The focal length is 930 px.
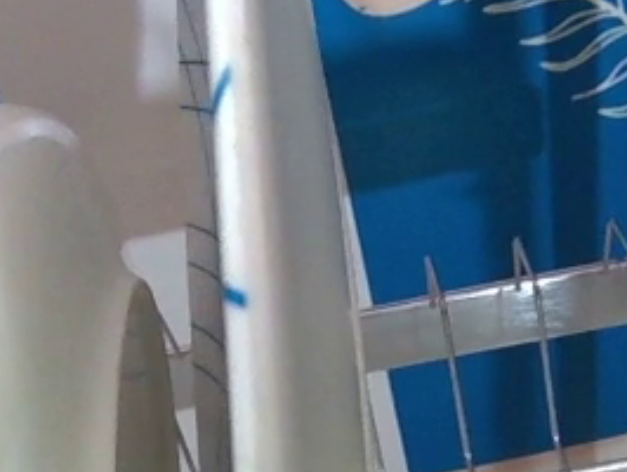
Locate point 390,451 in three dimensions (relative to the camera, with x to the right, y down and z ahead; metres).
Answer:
(0.043, 0.120, 0.509)

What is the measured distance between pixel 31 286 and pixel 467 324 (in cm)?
20.9

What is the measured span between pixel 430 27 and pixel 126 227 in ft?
0.498

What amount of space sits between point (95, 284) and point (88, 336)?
0.047ft

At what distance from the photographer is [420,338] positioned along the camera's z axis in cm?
31.8

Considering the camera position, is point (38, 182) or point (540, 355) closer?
point (38, 182)

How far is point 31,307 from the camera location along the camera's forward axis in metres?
0.130

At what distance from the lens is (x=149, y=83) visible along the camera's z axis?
361mm

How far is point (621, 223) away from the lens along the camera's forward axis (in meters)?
0.427

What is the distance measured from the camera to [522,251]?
420 millimetres

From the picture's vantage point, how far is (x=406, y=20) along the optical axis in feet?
1.167

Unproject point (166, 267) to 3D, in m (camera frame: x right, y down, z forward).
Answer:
(-0.065, 0.015, 0.415)

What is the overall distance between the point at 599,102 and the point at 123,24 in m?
0.194

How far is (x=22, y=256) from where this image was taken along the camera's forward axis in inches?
5.28

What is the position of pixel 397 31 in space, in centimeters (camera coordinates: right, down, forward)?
(3.2, -7.7, 35.8)

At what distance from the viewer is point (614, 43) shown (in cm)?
37.0

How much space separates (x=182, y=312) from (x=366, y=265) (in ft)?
0.290

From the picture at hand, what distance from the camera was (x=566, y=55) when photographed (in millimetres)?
372

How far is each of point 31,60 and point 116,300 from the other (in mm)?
208
